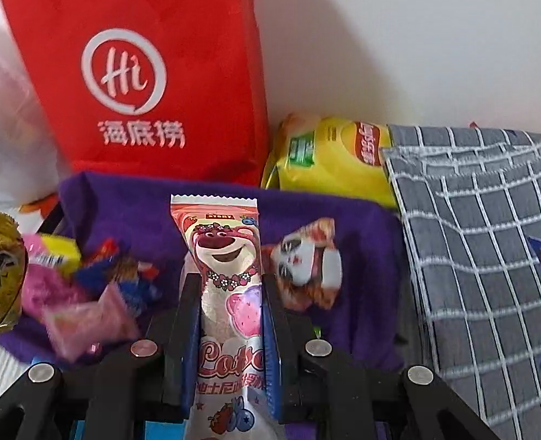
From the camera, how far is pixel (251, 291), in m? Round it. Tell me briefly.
Along the camera's viewing axis, pixel (251, 291) is 0.11 m out.
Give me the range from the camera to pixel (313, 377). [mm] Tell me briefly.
Relative to the camera, pixel (313, 377) sits at a depth of 78 mm.
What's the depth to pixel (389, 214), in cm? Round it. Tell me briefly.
Measured from the camera, pixel (389, 214) is 30 cm away.
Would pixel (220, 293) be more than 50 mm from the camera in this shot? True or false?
True.
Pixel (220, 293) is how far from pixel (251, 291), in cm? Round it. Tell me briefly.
The vector from pixel (251, 291) to pixel (220, 293) has a length of 1 cm.
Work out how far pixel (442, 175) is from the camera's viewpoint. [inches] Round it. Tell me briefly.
From the viewpoint of this photo, pixel (442, 175) is 12 in away.
